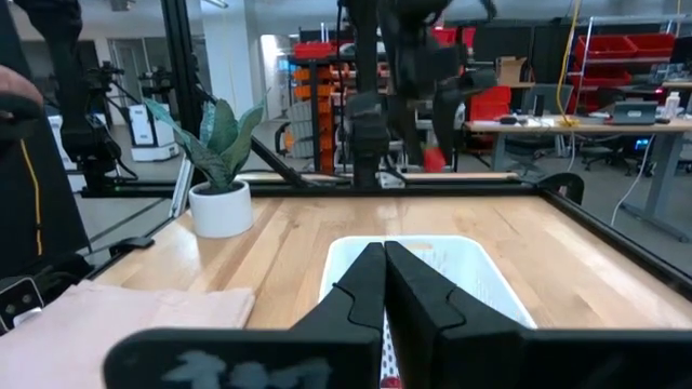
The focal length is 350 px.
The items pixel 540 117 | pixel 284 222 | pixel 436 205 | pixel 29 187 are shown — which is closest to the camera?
pixel 284 222

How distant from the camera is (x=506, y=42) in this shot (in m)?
3.882

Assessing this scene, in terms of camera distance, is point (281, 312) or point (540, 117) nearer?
point (281, 312)

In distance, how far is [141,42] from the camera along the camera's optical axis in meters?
4.230

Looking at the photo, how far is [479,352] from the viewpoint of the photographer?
0.044m

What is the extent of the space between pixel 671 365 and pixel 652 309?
1.498 feet

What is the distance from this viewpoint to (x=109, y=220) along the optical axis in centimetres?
277.6

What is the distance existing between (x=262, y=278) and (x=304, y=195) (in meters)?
0.321

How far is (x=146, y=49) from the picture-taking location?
424.8 cm

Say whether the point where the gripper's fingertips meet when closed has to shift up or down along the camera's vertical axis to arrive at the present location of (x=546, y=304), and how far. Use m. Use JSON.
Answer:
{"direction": "down", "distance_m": 0.102}

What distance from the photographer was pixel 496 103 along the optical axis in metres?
2.361

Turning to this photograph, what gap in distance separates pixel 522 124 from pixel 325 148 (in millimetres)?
1386

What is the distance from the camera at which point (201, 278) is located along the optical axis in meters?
0.457

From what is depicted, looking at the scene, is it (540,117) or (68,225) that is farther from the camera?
(540,117)

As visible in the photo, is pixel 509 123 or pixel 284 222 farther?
pixel 509 123

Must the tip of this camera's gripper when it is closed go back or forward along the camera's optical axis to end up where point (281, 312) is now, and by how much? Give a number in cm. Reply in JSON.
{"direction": "forward", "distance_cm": 27.8}

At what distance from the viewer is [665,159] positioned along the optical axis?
8.383 ft

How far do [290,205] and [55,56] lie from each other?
0.524 meters

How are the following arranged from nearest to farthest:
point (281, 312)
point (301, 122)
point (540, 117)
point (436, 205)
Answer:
point (281, 312)
point (436, 205)
point (540, 117)
point (301, 122)

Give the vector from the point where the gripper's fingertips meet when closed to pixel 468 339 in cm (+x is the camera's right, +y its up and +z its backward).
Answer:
(0.6, -0.1, 6.1)

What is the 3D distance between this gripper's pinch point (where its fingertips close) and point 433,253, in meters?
0.269

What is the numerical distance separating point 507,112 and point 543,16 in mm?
2275

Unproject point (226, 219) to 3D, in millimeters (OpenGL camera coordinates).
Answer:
(-198, -39, -571)

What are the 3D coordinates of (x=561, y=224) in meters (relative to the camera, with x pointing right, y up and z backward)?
(0.361, -0.047, -0.586)

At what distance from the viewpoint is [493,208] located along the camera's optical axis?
0.667m

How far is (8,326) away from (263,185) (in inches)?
18.96

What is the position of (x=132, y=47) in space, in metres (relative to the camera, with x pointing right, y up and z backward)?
(-2.635, 1.824, -4.235)
